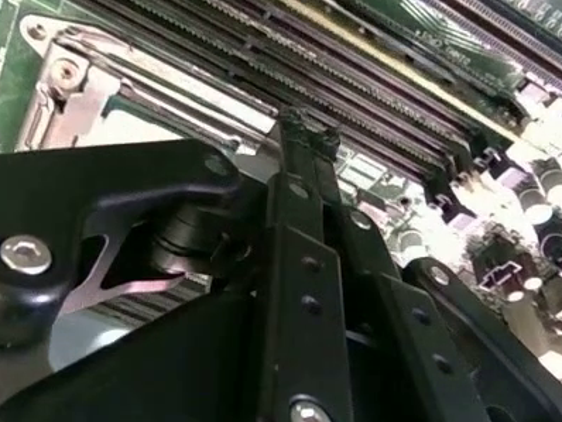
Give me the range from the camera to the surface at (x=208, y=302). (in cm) approximately 8.4 cm
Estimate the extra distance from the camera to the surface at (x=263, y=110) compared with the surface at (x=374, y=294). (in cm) approximately 7.0 cm
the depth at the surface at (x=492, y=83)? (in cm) approximately 16.0 cm
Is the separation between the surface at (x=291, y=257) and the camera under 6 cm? no
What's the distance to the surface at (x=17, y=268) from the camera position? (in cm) approximately 6.8 cm
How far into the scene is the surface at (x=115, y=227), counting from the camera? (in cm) approximately 9.3 cm
